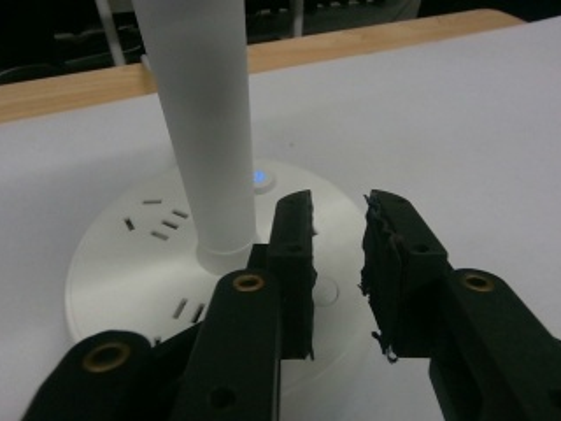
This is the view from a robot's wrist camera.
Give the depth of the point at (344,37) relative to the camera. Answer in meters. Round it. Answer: It's roughly 0.40 m from the lens.
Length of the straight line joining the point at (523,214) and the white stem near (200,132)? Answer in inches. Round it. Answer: The distance is about 7 in.
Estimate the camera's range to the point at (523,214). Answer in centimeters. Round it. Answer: Estimated at 20 cm.
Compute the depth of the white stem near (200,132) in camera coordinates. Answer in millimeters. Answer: The white stem near (200,132) sits about 99 mm away.
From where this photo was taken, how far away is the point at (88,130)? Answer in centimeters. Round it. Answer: Depth: 25 cm.
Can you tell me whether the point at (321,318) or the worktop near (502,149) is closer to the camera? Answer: The point at (321,318) is nearer.
